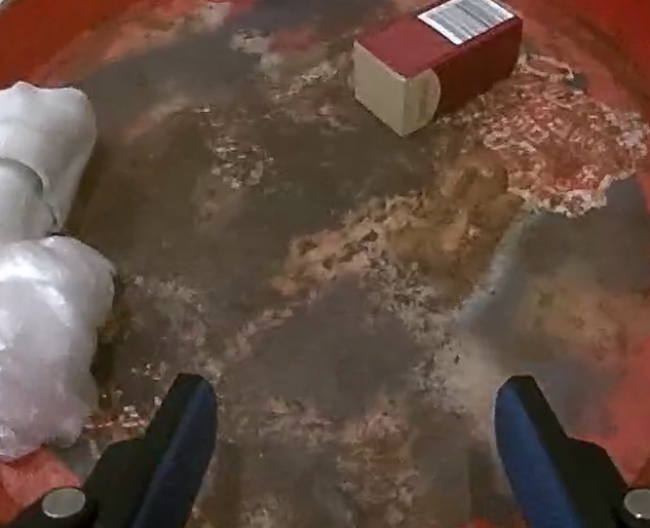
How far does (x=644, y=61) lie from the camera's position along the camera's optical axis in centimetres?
21.2

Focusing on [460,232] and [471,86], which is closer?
[460,232]

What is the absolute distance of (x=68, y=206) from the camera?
19.4 centimetres

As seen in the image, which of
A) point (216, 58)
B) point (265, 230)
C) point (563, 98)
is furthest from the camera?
point (216, 58)

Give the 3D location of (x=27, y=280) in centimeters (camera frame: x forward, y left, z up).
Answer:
(14.7, 8.0, -0.5)

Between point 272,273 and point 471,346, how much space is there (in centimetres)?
6.5

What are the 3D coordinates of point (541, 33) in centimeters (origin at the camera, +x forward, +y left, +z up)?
(24.0, -9.6, 10.2)

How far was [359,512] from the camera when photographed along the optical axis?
0.15 m

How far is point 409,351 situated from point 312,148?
0.08m

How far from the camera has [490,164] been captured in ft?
0.67

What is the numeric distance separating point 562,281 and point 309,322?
8.0 centimetres

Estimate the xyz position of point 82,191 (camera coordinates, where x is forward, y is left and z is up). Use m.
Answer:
(0.207, 0.090, 0.026)

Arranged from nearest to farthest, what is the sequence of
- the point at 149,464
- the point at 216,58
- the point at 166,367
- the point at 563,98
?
the point at 149,464, the point at 166,367, the point at 563,98, the point at 216,58

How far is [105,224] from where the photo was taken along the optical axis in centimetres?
19.9

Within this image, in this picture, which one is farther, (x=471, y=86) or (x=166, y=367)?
(x=471, y=86)

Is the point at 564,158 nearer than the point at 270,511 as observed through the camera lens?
No

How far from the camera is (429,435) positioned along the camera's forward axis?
0.16 meters

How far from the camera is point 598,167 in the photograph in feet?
0.66

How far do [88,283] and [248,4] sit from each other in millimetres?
166

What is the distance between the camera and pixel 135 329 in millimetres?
178

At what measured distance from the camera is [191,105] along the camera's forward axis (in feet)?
0.74

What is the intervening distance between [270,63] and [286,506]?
171 mm

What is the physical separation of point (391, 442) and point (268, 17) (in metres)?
0.19
